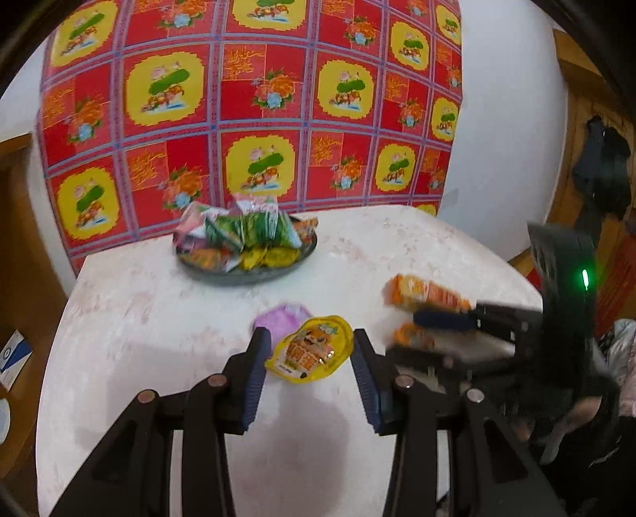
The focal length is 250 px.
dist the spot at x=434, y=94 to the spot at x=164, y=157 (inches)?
22.2in.

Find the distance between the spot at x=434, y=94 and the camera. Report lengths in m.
0.386m.

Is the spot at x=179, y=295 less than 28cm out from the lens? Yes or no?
Yes.

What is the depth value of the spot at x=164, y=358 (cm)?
16.1cm.

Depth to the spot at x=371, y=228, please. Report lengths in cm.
37.7cm.

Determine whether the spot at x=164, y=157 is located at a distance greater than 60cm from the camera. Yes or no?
No.

